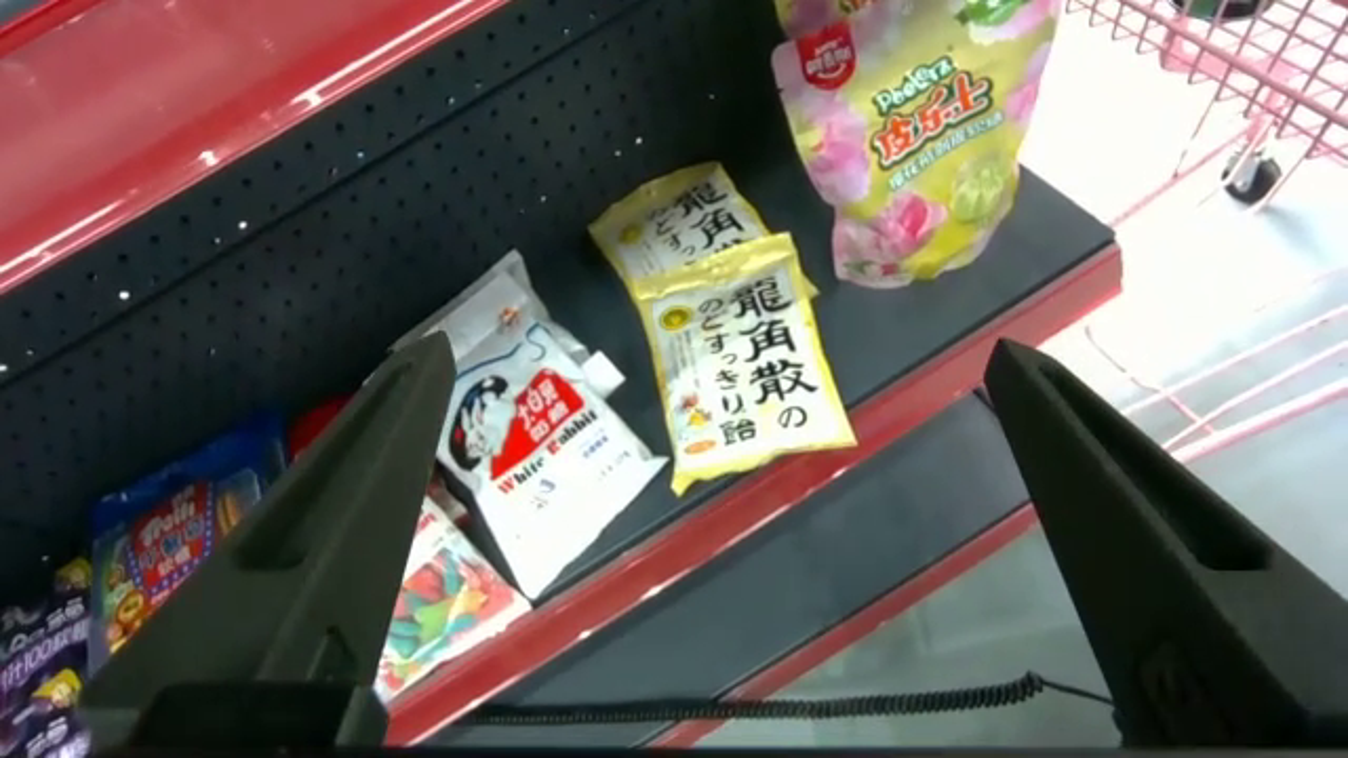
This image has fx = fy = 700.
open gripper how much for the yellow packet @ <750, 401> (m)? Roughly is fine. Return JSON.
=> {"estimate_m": 0.12}
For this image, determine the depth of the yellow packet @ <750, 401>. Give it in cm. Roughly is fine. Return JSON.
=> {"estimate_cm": 49}
